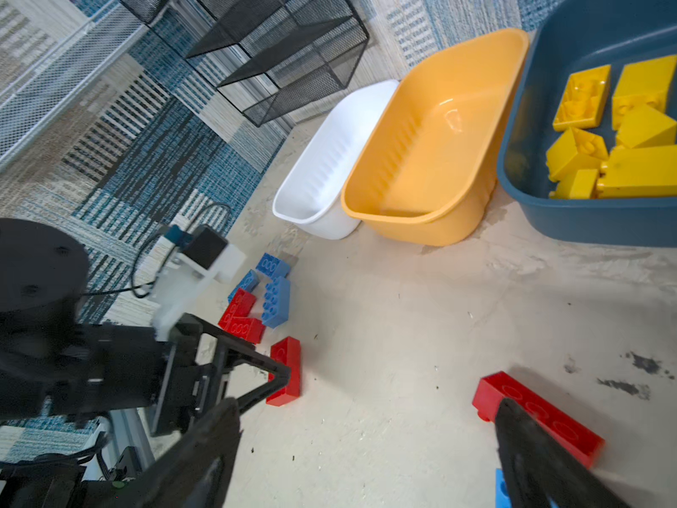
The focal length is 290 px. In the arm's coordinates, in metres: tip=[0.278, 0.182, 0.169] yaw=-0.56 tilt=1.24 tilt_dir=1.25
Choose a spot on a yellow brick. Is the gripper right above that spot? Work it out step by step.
Yellow brick: pixel (645, 81)
Where the gripper would land: (497, 459)
Gap right in the image ~ 0.187 m
Gap up in the image ~ 0.213 m
Image right, in the arm's axes = (cos(yaw), sin(yaw)) = (cos(-0.56), sin(-0.56)) = (0.847, -0.531)
Image up, in the arm's axes = (-sin(yaw), cos(yaw)) = (0.531, 0.847)
Move = gap right * image right + gap up * image up = 0.187 * (0.847, -0.531) + 0.213 * (0.531, 0.847) = (0.271, 0.081) m
New position = tip + move = (0.278, 0.182) + (0.271, 0.081) = (0.549, 0.263) m
Length of the move = sqrt(0.271**2 + 0.081**2) = 0.283 m
Lined up (within 0.02 m)? 0.283 >= 0.02, so no
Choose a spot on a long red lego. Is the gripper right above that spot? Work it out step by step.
Long red lego: pixel (498, 387)
Where the gripper would land: (497, 459)
Gap right in the image ~ 0.018 m
Gap up in the image ~ 0.034 m
Image right, in the arm's axes = (cos(yaw), sin(yaw)) = (cos(-0.56), sin(-0.56)) = (0.847, -0.531)
Image up, in the arm's axes = (-sin(yaw), cos(yaw)) = (0.531, 0.847)
Move = gap right * image right + gap up * image up = 0.018 * (0.847, -0.531) + 0.034 * (0.531, 0.847) = (0.033, 0.019) m
New position = tip + move = (0.278, 0.182) + (0.033, 0.019) = (0.311, 0.201) m
Length of the move = sqrt(0.033**2 + 0.019**2) = 0.038 m
Lined up (within 0.02 m)? 0.038 >= 0.02, so no
